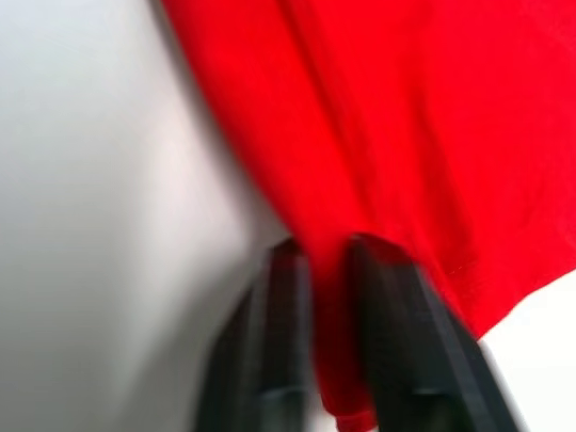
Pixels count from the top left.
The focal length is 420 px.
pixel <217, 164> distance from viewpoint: 10 centimetres
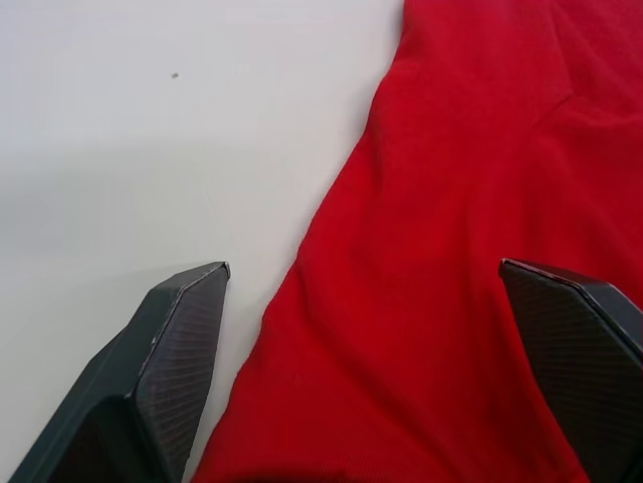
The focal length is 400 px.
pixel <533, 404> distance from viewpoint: 9 centimetres
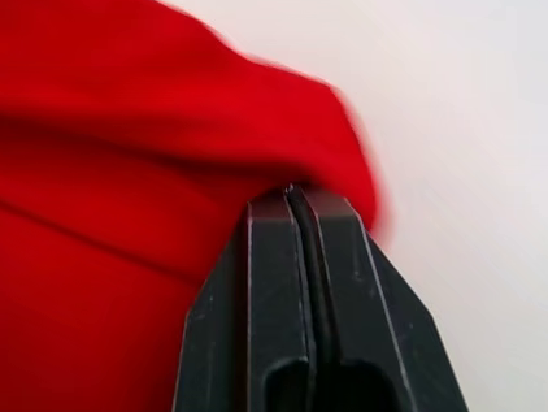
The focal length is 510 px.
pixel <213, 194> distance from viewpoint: 10 centimetres
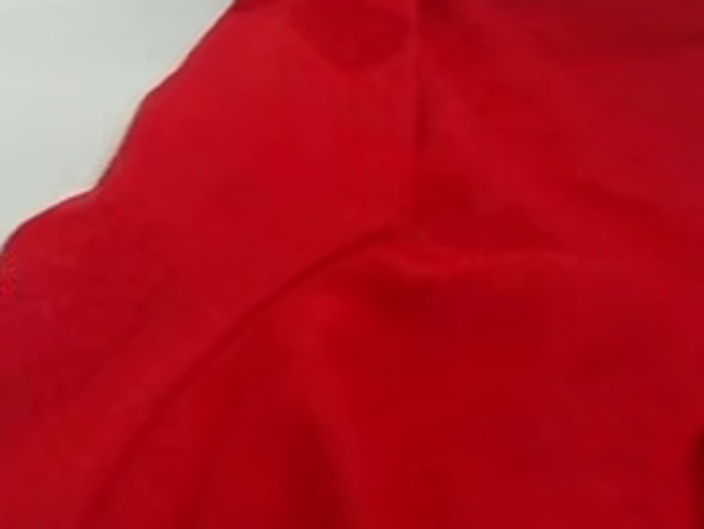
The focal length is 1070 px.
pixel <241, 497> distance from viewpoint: 18 centimetres
